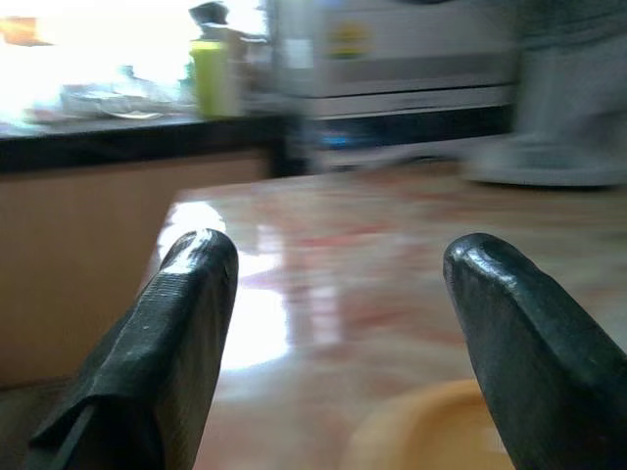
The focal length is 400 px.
When the spot at pixel (319, 224) and the spot at pixel (521, 330) are compared by camera distance, the farther is the spot at pixel (319, 224).
From the lens, the spot at pixel (470, 316) is about ninety-one millimetres away.
The distance from the camera to the spot at pixel (525, 332) comes out to sixty-nine millimetres.
